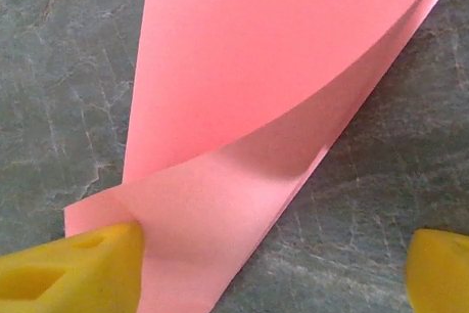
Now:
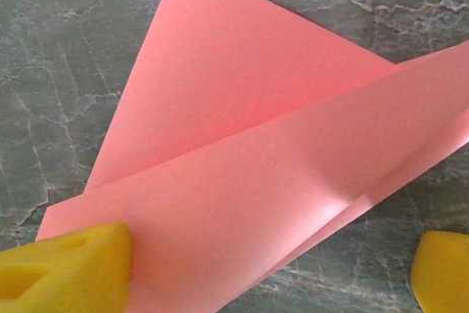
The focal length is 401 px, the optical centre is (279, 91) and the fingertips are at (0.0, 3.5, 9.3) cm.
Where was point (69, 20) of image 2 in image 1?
[107, 20]
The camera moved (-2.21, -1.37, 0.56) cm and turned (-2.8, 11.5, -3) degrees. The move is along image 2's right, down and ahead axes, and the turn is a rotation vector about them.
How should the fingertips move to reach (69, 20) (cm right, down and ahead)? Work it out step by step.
Match in image 1: (107, 20)
Lens distortion: small
Without the rotation = (107, 20) rotated by (2.8, -11.5, 3) degrees = (4, -23)
Shift in x = 4 − 69 = -65 px
Pixels from centre = 4 − 279 = -275 px
Depth = (focal length × move right − pixels from centre × move ahead) ÷ shift = (401 × (-2.21) − (-275) × 0.56) ÷ (-65) = (-886.21 − (-154)) ÷ (-65) = -732.21 ÷ (-65) = 11.3 cm
Right of the camera = (x − centre x) × depth ÷ focal length = (69 − 279) × 11.3 ÷ 401 = -5.9 cm
Down from the camera = (y − centre y) × depth ÷ focal length = (20 − 91) × 11.3 ÷ 401 = -2.0 cm
Offset = (right, down, depth) − fingertips = (-5.9, -2.0, 11.3) − (0.0, 3.5, 9.3) = (-5.9, -5.5, 2.0) cm
Between the fingers? no
